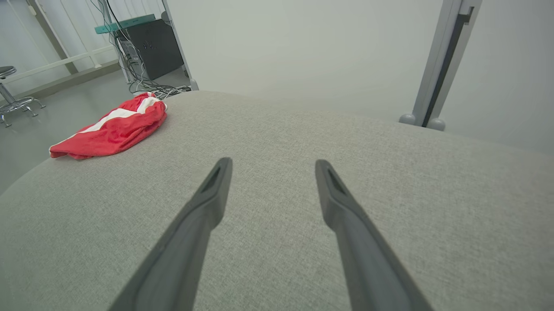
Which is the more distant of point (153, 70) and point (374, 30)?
Of point (153, 70) and point (374, 30), the camera is farther from point (153, 70).
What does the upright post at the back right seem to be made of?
It seems to be made of metal.
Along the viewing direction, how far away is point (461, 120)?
Point (461, 120) sits 52.1cm from the camera.
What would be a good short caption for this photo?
Gripper fingers over a mostly empty work surface
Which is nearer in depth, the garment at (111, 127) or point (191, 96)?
Of the garment at (111, 127) and point (191, 96), nearest the camera position is the garment at (111, 127).
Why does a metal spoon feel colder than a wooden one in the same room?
Metal conducts heat away from your hand faster than wood does.
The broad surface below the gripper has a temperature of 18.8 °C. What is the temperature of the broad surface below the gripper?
The surface is at 18.8 °C.
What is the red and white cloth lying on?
It is lying on the broad grey surface, towards its far left side.
